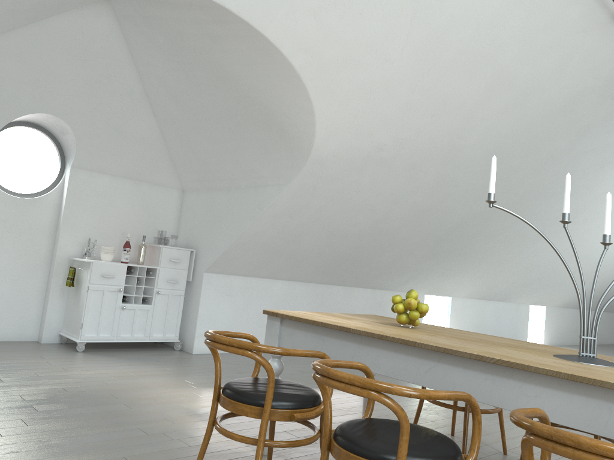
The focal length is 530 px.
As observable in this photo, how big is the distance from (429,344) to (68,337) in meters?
4.40

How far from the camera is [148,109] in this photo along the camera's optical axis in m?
5.54

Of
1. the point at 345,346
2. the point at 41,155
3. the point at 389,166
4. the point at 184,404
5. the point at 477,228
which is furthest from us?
the point at 41,155

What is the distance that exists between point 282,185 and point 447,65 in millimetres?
1886

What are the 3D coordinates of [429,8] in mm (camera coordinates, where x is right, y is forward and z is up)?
(906, 3927, 1524)

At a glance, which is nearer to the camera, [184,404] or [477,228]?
[184,404]

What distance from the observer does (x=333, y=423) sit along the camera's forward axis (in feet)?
12.4

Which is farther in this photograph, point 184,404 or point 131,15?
point 131,15

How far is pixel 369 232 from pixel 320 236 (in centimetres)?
68

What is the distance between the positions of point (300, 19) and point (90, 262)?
3289 mm

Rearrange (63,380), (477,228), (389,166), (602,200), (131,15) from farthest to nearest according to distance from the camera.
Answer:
(602,200), (477,228), (389,166), (131,15), (63,380)

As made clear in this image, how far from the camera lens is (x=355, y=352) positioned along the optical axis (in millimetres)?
2578

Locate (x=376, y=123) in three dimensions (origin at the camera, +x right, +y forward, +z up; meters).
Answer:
(0.63, 4.83, 0.82)

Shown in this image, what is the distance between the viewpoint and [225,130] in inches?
207

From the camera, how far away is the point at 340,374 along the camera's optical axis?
1.72 m

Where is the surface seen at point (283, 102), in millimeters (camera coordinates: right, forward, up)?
(-200, 4495, 948)

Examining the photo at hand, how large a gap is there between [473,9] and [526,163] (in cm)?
282

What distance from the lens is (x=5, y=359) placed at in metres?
4.58

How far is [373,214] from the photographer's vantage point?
6.18 m

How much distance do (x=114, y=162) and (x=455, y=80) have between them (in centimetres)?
369

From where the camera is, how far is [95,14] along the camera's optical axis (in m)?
4.61

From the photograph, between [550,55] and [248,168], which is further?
[248,168]

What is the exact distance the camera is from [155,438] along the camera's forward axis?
3.05 m
